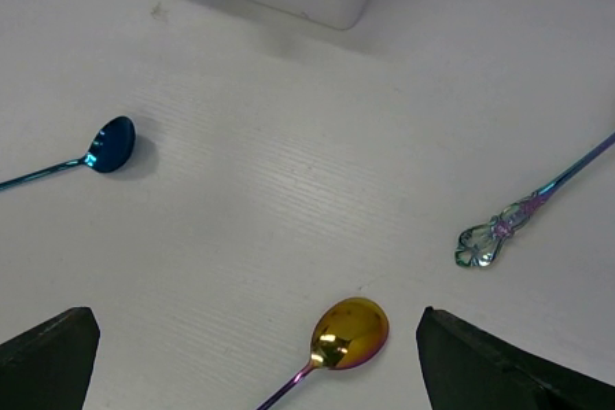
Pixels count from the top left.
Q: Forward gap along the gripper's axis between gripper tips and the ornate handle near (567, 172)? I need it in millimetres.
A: 166 millimetres
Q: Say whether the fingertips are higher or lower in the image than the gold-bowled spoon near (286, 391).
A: higher
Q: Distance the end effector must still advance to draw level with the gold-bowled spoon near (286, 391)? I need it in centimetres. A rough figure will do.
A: 7 centimetres
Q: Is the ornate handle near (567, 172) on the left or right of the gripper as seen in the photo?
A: right
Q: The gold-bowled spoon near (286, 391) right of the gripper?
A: yes
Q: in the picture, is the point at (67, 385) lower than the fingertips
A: yes
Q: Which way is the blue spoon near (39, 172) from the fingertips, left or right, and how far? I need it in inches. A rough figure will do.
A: 7 inches to the left
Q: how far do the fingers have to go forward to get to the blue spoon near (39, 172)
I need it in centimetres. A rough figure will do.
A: 24 centimetres
